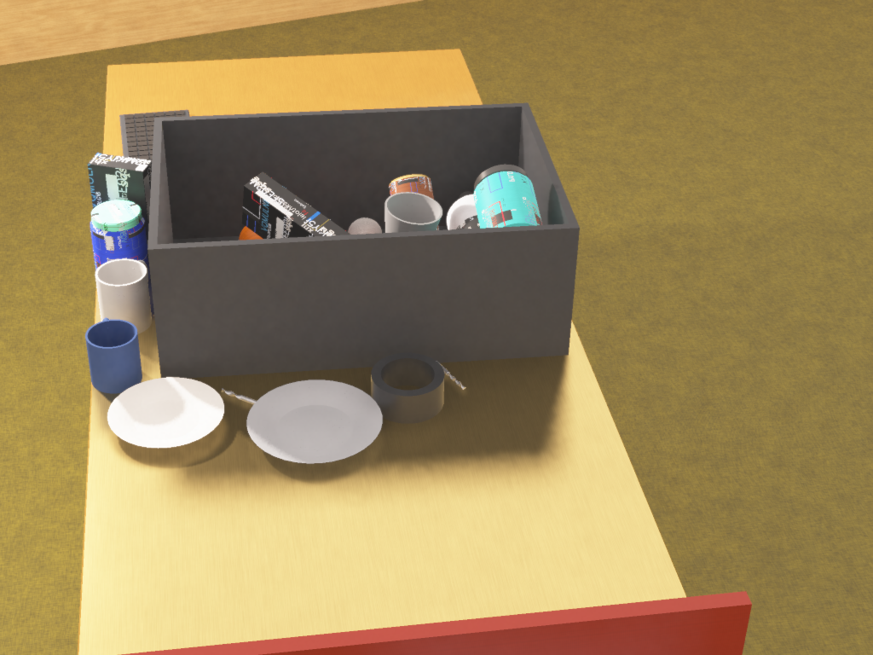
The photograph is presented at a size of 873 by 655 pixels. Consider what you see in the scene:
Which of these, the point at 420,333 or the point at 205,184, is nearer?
the point at 420,333

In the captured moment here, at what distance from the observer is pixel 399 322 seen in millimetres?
2153

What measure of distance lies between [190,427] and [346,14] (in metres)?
3.683

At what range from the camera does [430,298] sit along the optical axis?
2.137m

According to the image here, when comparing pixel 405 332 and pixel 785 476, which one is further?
pixel 785 476

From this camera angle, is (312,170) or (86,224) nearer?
(312,170)

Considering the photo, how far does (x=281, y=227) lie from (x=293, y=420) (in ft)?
0.983

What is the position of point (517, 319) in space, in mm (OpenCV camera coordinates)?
(119, -12, 2178)

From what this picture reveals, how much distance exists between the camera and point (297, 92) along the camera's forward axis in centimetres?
294.5

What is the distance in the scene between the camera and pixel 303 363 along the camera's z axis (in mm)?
2172

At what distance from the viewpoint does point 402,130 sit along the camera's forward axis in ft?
7.918

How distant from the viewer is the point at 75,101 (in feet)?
15.944

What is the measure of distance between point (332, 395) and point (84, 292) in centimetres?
198.6

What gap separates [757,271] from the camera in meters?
4.089

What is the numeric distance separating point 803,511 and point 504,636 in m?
1.844

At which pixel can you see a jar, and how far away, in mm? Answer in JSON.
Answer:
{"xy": [118, 233], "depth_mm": 2274}

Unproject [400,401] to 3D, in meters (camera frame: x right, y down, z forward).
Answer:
(-0.050, 0.102, 2.061)

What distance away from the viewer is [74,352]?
3708 mm
